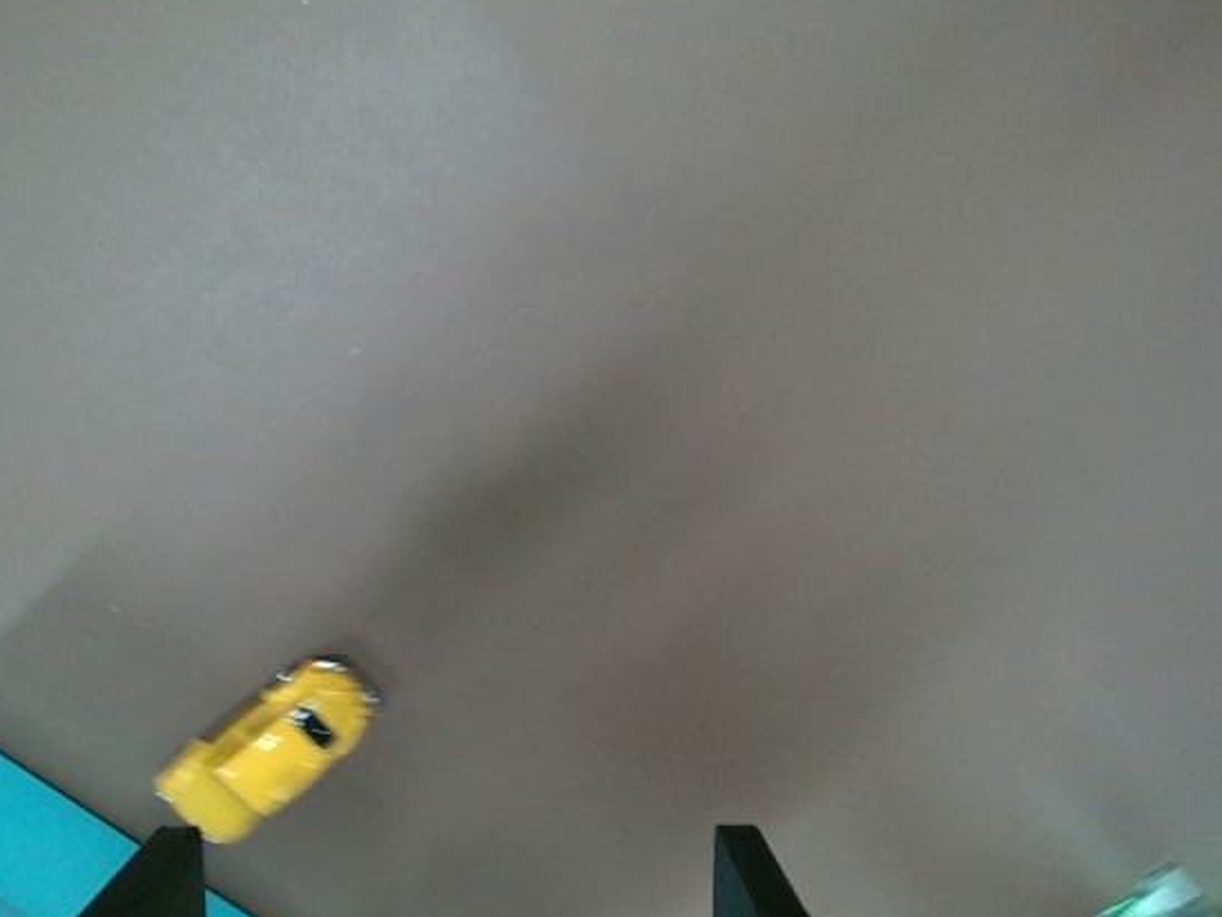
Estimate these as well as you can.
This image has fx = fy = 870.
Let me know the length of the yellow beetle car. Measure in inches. 4.2in
